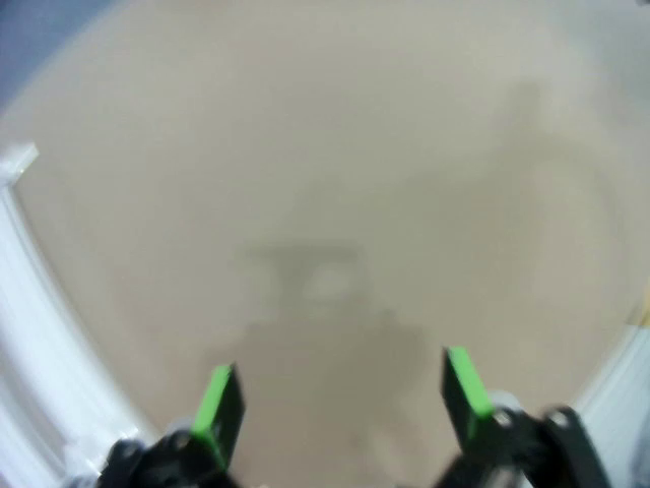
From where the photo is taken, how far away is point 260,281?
0.26m

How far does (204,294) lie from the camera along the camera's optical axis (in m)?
0.25

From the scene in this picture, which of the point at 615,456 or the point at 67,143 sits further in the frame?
the point at 615,456

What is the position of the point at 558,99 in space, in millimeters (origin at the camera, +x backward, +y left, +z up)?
(-295, -227, 164)

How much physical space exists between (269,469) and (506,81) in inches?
15.43

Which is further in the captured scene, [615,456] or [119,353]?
[615,456]

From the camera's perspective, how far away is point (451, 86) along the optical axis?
282 mm

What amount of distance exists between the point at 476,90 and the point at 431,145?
77 mm

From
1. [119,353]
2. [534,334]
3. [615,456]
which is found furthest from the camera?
[615,456]

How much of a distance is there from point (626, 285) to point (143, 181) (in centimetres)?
46.1

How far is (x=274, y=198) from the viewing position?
0.26 metres

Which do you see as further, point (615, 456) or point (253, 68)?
point (615, 456)

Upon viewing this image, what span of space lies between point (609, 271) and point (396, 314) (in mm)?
233

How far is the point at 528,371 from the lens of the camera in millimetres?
279

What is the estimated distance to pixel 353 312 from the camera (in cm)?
26.4

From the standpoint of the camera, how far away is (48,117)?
245 mm

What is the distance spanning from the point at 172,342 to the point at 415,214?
0.21m

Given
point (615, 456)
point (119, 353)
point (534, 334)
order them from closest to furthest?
1. point (119, 353)
2. point (534, 334)
3. point (615, 456)

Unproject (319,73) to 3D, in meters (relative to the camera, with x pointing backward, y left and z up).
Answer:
(-0.271, 0.010, 0.153)

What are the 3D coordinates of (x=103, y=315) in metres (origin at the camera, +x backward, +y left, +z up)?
(-0.242, 0.175, -0.040)

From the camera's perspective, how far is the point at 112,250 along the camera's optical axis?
246 mm

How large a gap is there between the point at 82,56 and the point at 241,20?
6.25 inches

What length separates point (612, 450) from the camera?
1.441 ft
